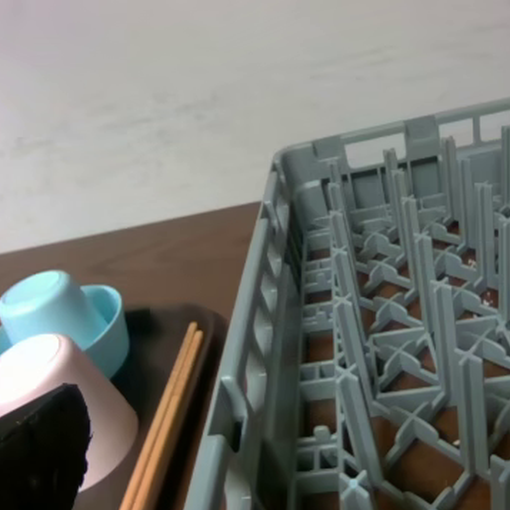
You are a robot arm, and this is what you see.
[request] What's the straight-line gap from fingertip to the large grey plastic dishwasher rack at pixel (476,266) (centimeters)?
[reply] 32.1
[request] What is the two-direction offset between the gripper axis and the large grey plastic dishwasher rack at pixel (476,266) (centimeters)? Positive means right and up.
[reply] [13.9, -9.6]
